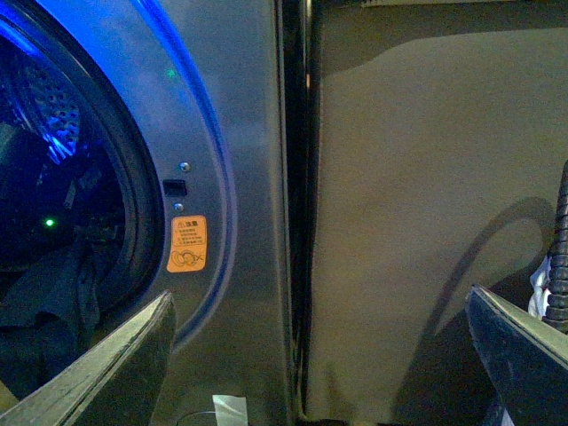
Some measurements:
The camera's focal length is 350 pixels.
**The yellow sticker is how far from the camera?**
323 mm

**What gripper opening do I need for the yellow sticker?**
32 mm

